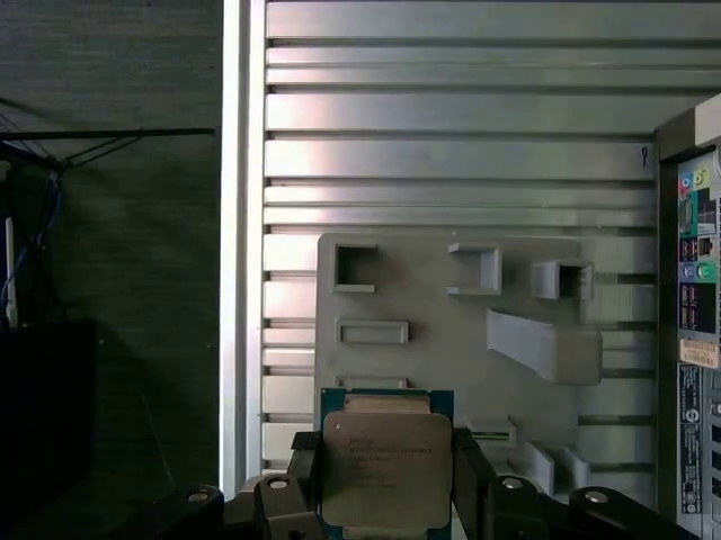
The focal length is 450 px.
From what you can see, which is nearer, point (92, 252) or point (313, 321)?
point (313, 321)

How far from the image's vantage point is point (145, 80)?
4.110 feet

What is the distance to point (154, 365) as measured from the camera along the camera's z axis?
1230 mm

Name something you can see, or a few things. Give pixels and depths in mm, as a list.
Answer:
- grey fixture (451, 326): 368 mm
- cpu (386, 462): 148 mm

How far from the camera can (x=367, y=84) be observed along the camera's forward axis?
1.243 feet

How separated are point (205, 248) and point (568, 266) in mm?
1076

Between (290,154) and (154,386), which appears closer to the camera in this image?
(290,154)

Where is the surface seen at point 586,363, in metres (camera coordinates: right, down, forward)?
(0.117, 0.046, 0.227)

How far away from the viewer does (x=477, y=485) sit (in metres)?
0.118

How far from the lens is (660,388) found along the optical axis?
1.165ft

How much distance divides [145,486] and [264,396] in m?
1.100

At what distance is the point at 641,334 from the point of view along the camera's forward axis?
37.4 centimetres

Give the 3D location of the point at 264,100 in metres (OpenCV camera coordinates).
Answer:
(-0.080, -0.149, 0.381)

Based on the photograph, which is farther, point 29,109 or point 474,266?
point 29,109

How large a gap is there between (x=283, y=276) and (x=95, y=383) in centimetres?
112.2

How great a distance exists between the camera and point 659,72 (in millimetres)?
374

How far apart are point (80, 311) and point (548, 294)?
4.234 ft

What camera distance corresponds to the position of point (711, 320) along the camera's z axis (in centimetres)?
32.1
